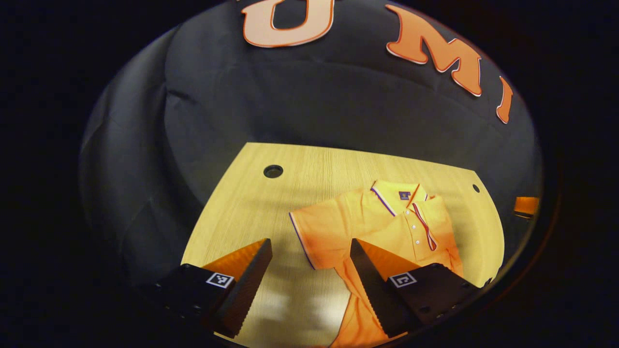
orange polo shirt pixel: x=387, y=227
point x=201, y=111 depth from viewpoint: 41.5 cm.
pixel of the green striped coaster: No green striped coaster in view.
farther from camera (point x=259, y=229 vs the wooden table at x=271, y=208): The wooden table at x=271, y=208.
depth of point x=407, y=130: 43.8 cm.
